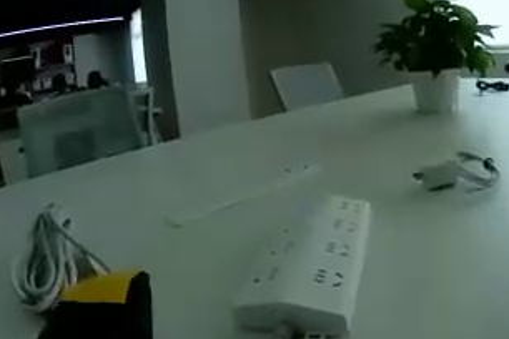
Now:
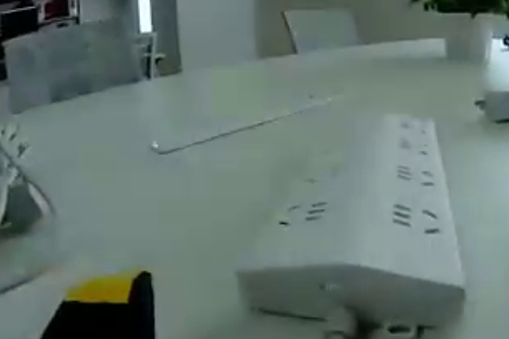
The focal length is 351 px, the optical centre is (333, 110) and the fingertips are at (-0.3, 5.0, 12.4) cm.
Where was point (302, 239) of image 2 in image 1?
[263, 290]
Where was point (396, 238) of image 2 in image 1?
[314, 289]
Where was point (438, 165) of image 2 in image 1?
[360, 237]
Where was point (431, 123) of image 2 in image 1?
[366, 203]
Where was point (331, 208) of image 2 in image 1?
[281, 272]
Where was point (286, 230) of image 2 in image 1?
[257, 284]
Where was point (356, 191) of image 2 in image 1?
[297, 261]
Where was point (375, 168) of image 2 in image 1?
[312, 244]
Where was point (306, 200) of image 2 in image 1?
[268, 266]
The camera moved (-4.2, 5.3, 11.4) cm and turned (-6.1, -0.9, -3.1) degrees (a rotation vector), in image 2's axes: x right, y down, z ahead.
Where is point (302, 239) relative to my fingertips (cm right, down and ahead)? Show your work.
Same point in image 1: (263, 290)
Lens distortion: too large to triangulate
Depth ≈ 13.2 cm
Right of the camera ≈ -1.2 cm
Down from the camera ≈ 5.1 cm
Offset = (right, down, depth) − fingertips = (-1.2, 5.1, 13.2) − (-0.3, 5.0, 12.4) = (-0.9, 0.1, 0.8) cm
Would closing now pinch that exact spot? maybe
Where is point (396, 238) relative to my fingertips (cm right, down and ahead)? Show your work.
Same point in image 1: (314, 289)
Lens distortion: too large to triangulate
Depth ≈ 12.9 cm
Right of the camera ≈ 2.5 cm
Down from the camera ≈ 5.0 cm
Offset = (right, down, depth) − fingertips = (2.5, 5.0, 12.9) − (-0.3, 5.0, 12.4) = (2.8, 0.0, 0.5) cm
Would closing now pinch that exact spot? maybe
